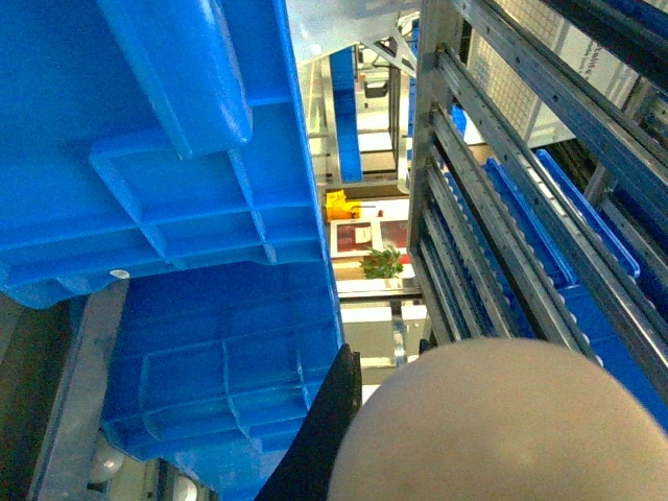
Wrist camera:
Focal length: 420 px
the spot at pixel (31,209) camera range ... 170mm
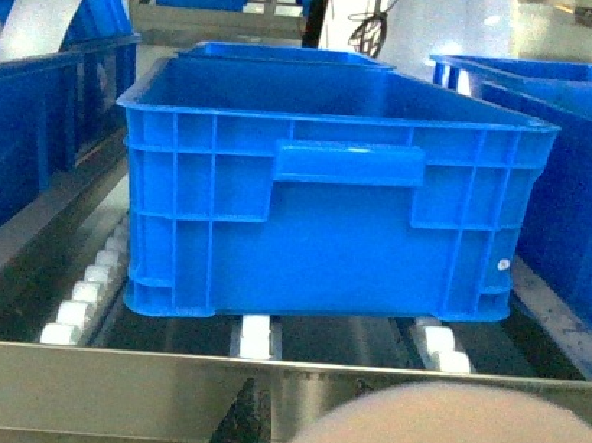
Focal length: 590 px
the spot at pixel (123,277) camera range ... 554mm
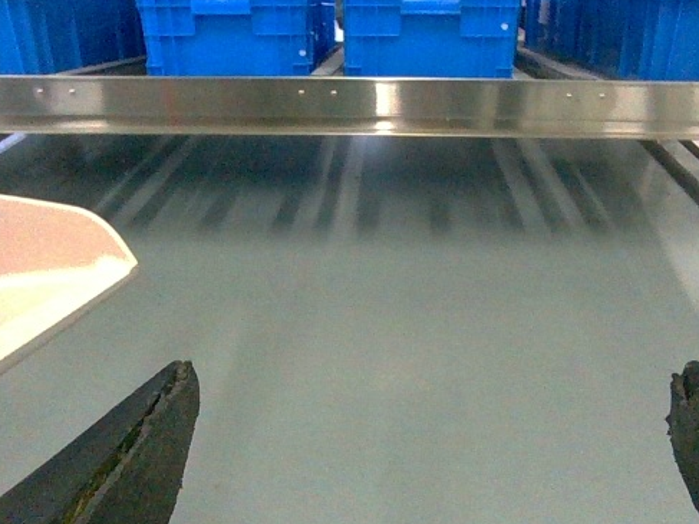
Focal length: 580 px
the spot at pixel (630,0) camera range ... 1000mm
